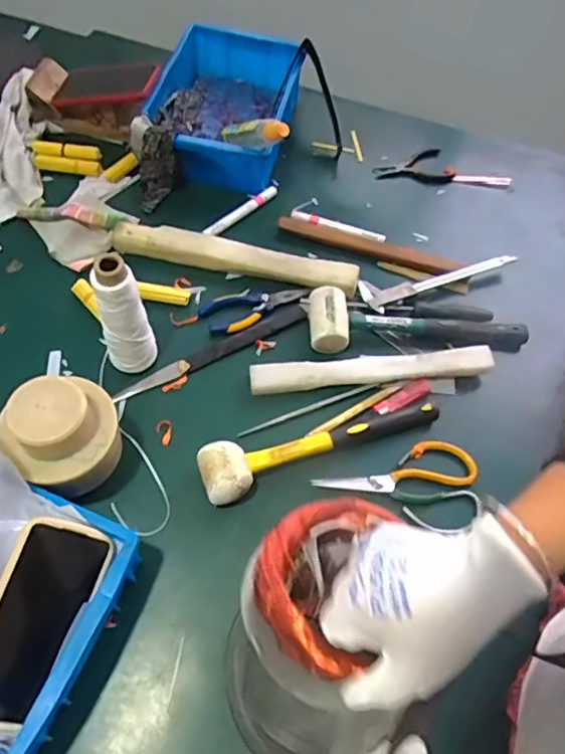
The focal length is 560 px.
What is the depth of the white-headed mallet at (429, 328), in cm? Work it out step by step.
Edges: (308, 325), (527, 327)
Real span parallel to the image plane: about 27.9 cm
Span in the image = sqrt((527 - 308)^2 + (327 - 325)^2) = 219 px
Distance from the camera = focal length * real span / span in the image = 560 * 27.9 / 219 = 71.3 cm
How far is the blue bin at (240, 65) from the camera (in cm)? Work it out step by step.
Edges: (237, 30), (203, 184)
Real span parallel to the image plane: about 24.6 cm
Span in the image = sqrt((237 - 203)^2 + (184 - 30)^2) = 158 px
Distance from the camera = focal length * real span / span in the image = 560 * 24.6 / 158 = 87.2 cm
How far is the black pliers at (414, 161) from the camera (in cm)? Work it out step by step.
Edges: (373, 172), (454, 172)
Real span parallel to the image plane: about 13.0 cm
Span in the image = 454 - 373 = 81 px
Distance from the camera = focal length * real span / span in the image = 560 * 13.0 / 81 = 89.9 cm
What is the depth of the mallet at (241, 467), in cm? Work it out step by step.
Edges: (202, 484), (436, 407)
Real span parallel to the image plane: about 27.3 cm
Span in the image = sqrt((436 - 202)^2 + (484 - 407)^2) = 246 px
Distance from the camera = focal length * real span / span in the image = 560 * 27.3 / 246 = 62.1 cm
